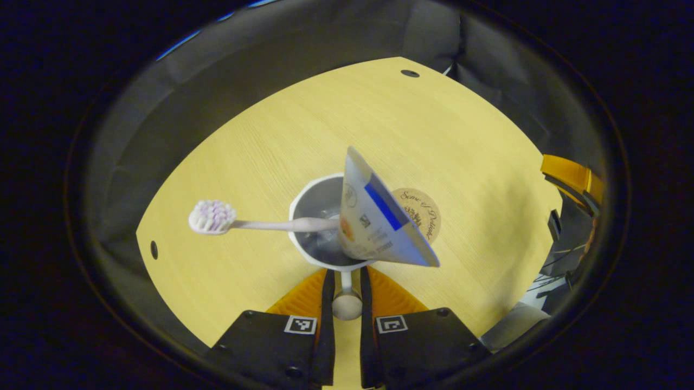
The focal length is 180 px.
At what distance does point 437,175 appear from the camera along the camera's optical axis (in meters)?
0.209

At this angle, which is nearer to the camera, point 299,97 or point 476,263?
point 476,263

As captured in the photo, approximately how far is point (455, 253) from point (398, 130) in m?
0.217

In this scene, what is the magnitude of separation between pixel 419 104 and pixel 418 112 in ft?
0.116

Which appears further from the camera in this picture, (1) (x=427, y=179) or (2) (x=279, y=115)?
(2) (x=279, y=115)

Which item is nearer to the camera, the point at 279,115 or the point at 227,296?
the point at 227,296

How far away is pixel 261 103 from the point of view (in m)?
0.310

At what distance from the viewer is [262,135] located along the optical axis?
0.863ft

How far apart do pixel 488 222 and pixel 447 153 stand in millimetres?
133

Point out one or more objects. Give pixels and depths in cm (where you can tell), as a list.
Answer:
- cup (316, 248)
- pale wooden desk (260, 140): 25.8 cm
- paste tube (377, 219)
- brush (260, 223)
- coaster (426, 216)

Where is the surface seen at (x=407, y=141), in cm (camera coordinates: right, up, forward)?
(9.0, 9.4, 23.2)

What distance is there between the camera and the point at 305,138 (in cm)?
24.7

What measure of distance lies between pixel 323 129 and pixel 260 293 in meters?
0.285

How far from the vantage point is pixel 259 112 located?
295mm

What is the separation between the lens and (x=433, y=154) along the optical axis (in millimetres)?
222

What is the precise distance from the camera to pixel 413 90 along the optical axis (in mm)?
293

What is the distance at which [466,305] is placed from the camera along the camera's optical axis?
145 millimetres

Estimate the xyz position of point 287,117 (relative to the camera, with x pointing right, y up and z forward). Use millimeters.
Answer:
(-110, 166, 274)
